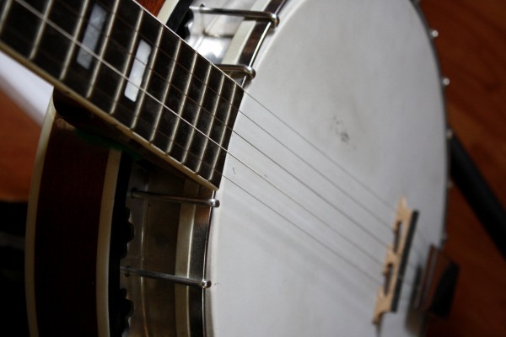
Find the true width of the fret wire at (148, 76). 0.2 centimeters
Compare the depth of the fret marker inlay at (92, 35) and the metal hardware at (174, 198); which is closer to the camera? The fret marker inlay
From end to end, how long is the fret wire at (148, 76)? 5.0 centimeters
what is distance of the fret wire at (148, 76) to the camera 41.7 centimeters
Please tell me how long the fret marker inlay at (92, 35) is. 2.7 centimeters
